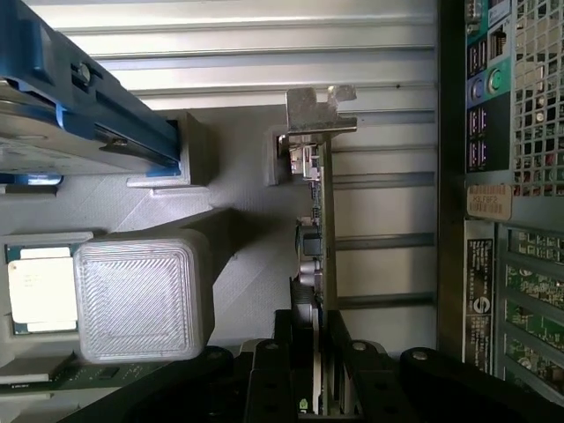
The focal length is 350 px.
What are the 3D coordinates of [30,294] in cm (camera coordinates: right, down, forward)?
(-14.5, 4.6, 19.9)

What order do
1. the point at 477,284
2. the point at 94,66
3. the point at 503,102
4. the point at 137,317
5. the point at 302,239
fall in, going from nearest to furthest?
the point at 137,317, the point at 94,66, the point at 302,239, the point at 503,102, the point at 477,284

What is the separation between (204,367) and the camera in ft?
0.309

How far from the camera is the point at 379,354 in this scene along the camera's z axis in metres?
0.103

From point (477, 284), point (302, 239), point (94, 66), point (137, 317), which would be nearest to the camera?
point (137, 317)

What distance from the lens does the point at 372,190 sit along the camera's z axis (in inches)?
8.73

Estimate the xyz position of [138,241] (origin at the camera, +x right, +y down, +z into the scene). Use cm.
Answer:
(-3.1, 0.6, 7.6)

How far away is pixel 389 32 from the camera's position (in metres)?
0.215

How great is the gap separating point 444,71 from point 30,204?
0.261m

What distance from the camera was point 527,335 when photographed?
0.677 feet

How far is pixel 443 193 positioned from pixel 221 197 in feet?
0.439

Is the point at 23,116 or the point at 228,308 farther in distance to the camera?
the point at 228,308

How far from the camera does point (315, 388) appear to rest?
133 mm

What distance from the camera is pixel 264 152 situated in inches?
8.41

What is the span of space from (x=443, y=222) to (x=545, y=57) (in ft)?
0.313

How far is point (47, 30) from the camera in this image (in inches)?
2.89

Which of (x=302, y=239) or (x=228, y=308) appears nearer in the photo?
(x=302, y=239)

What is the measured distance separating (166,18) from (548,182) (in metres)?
0.223

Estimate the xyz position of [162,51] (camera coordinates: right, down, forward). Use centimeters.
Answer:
(-7.4, -10.2, 21.4)

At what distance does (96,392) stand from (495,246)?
9.67 inches

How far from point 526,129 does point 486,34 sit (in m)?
0.062

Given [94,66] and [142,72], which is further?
[142,72]

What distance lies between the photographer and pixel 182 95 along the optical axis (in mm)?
216
